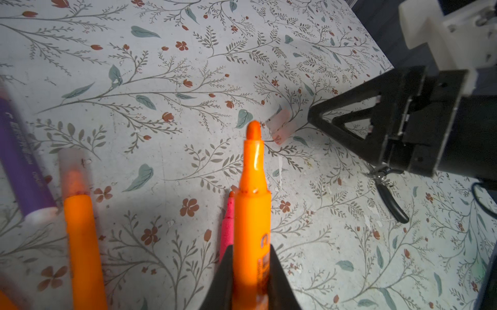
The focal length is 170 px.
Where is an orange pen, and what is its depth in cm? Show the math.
Pixel: (246, 221)
Endpoints: (234, 215), (270, 216)
Apparent size = √((270 − 234)² + (216 − 215)²) = 36 px
Physical size ≈ 1.3 cm
Depth = focal length × physical size ÷ apparent size = 170 × 1.3 ÷ 36 = 6.1 cm
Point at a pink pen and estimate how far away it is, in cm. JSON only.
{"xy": [228, 222], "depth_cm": 15.8}
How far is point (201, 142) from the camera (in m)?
0.19
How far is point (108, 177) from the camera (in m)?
0.15
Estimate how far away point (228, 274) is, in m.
0.06
